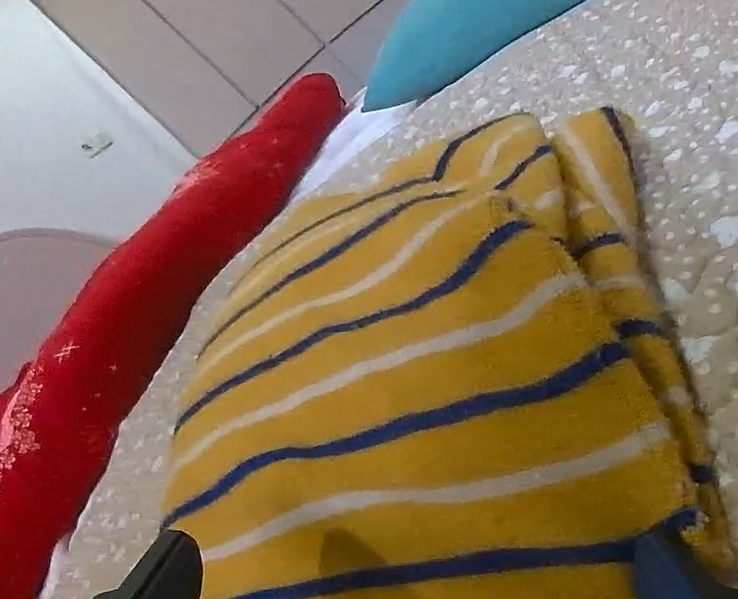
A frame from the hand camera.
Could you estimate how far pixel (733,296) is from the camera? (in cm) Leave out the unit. 12.4
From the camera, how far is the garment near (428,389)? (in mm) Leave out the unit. 127
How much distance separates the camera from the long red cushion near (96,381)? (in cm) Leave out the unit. 63.7
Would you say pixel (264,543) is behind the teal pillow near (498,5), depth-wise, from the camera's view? No.
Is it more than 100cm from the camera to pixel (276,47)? Yes.
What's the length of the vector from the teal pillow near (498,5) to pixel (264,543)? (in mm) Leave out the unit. 700
